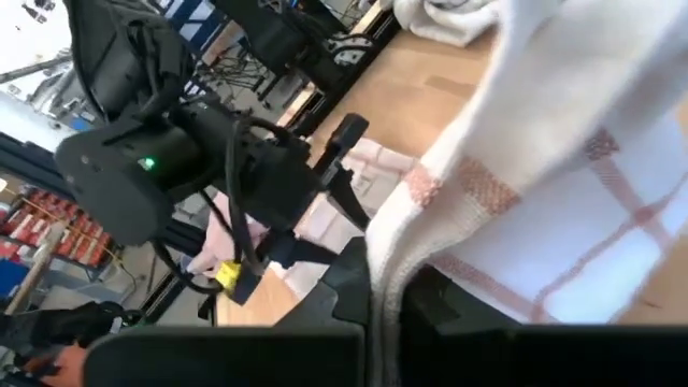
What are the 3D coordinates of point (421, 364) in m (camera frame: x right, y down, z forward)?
(0.016, 0.034, 0.070)

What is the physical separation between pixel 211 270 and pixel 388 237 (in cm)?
48.9

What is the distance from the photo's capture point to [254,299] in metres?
0.441

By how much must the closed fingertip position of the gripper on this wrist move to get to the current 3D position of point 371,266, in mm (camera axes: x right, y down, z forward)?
(-4, -2, -28)

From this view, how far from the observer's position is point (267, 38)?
1.552 feet

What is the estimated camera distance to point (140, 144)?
218 millimetres

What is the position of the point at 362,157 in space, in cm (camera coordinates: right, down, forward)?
(2.3, -4.5, 42.9)

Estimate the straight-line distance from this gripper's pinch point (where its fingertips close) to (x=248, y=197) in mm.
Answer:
140

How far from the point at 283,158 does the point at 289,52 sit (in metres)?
0.317

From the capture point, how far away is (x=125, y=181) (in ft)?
0.681

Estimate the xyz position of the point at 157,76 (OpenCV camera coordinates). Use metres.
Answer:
(-0.132, -0.083, 0.244)

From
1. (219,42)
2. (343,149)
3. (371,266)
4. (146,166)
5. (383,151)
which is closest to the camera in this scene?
(371,266)

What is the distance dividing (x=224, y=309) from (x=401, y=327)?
46.0cm

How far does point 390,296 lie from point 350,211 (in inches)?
8.79

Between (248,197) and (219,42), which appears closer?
(248,197)

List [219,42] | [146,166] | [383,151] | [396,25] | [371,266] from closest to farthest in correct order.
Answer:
[371,266]
[146,166]
[383,151]
[396,25]
[219,42]

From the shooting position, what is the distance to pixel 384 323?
0.077m

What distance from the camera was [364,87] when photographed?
53.9cm

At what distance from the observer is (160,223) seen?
216 mm

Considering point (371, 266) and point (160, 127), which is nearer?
point (371, 266)

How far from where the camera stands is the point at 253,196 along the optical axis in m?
0.227

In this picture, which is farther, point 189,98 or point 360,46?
point 360,46

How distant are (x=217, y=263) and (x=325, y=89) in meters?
0.314

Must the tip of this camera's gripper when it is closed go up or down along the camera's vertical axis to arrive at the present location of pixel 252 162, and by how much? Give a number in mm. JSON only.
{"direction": "up", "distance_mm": 41}

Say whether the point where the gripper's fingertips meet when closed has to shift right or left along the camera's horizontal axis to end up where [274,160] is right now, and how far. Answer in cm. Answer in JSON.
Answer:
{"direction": "left", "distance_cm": 5.7}

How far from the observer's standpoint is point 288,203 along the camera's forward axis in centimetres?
23.5

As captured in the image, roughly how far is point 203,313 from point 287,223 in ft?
1.162
